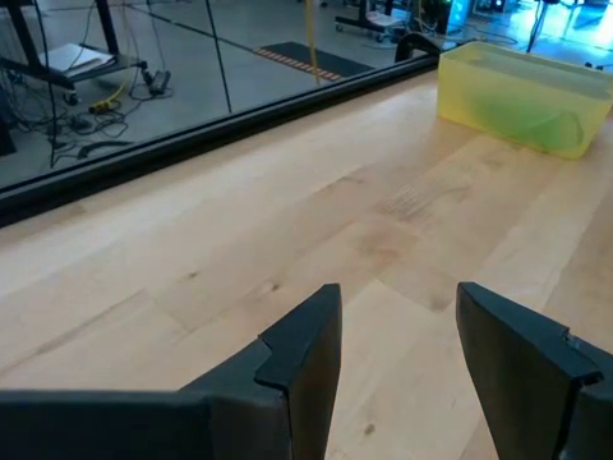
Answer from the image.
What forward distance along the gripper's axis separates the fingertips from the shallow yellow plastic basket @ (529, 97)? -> Something like 349 mm.
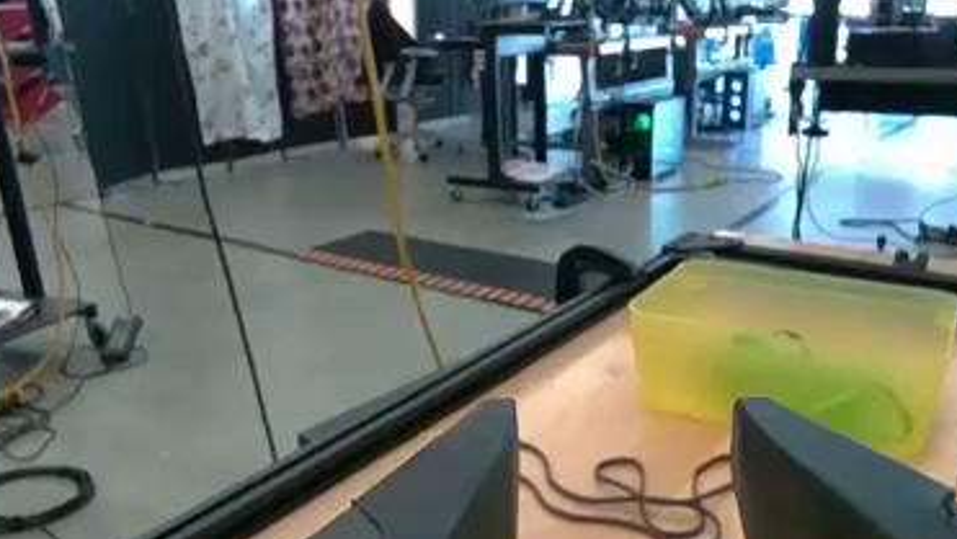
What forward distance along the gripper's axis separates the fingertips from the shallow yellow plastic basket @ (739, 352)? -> Something like 352 mm.
